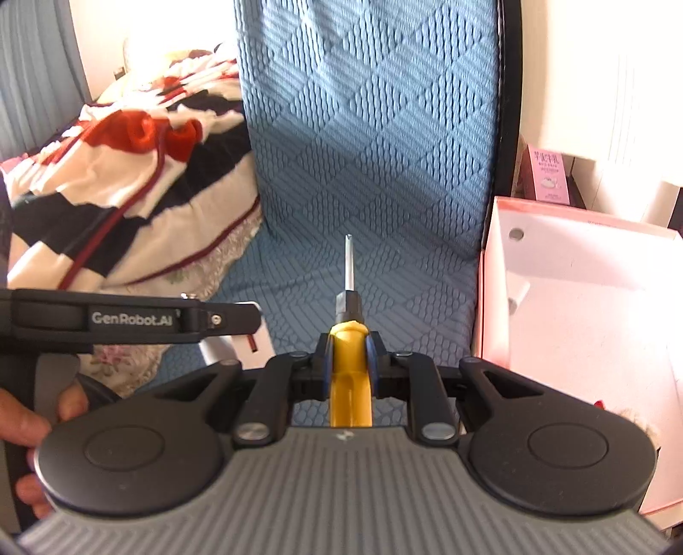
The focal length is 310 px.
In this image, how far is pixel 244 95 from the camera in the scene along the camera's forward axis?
40.5cm

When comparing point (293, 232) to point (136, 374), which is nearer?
point (136, 374)

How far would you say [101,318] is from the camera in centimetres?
8.7

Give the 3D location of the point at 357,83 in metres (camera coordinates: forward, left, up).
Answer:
(0.353, -0.014, 0.223)

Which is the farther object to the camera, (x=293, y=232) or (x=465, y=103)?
(x=293, y=232)

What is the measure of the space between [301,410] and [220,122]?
1.440 ft

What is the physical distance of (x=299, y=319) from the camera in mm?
391

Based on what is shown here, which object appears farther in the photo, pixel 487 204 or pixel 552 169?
pixel 552 169

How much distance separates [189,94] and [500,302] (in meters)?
0.63

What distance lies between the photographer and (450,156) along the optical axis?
36.1 cm

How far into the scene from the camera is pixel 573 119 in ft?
0.88

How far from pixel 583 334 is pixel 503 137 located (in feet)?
0.86

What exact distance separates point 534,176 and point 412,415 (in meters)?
1.28

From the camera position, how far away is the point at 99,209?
0.30 meters

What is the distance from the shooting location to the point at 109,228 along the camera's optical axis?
0.29 metres

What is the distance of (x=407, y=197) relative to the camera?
0.42 metres

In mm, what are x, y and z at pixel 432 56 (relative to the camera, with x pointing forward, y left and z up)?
(298, -98, 234)
